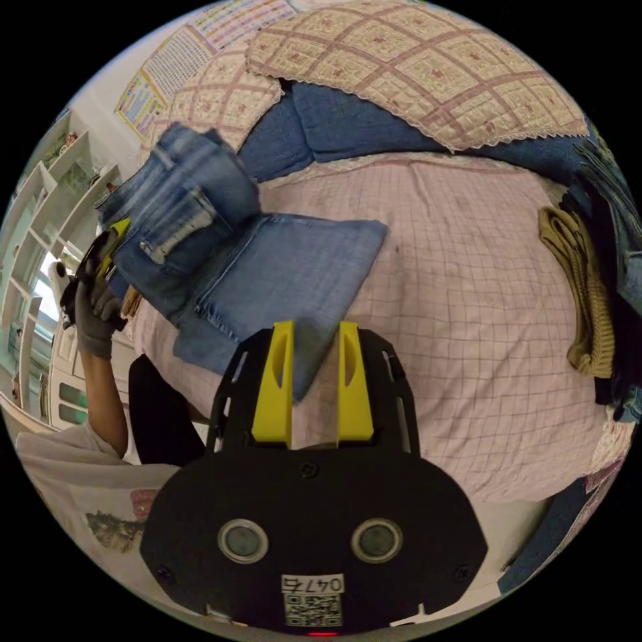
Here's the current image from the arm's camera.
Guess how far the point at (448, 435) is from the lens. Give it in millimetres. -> Depth: 117 mm.
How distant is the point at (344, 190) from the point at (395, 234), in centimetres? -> Approximately 15.3 cm.
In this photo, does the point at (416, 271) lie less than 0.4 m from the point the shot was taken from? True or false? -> true
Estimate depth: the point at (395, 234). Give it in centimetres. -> I'd estimate 20.5 cm.
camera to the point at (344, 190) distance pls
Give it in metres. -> It's 0.279 m away.
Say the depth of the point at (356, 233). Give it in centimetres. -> The point at (356, 233) sits about 21.4 cm away.
